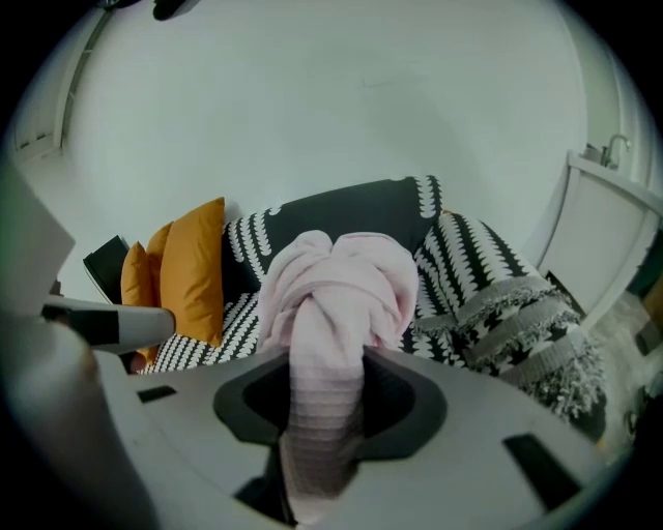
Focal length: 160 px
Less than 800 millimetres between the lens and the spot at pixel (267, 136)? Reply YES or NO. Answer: YES.
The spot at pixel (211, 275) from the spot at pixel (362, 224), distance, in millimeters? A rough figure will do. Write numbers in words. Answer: Five hundred twelve millimetres.
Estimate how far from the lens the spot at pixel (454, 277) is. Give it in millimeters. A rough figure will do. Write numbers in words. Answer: Two hundred eighty-four millimetres.
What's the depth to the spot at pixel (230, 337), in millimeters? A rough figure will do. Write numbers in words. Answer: Four hundred thirty-three millimetres.
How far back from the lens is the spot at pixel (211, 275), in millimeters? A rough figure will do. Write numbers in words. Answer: Four hundred forty-eight millimetres.
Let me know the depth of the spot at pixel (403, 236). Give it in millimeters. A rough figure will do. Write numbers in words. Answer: Four hundred twenty-five millimetres.
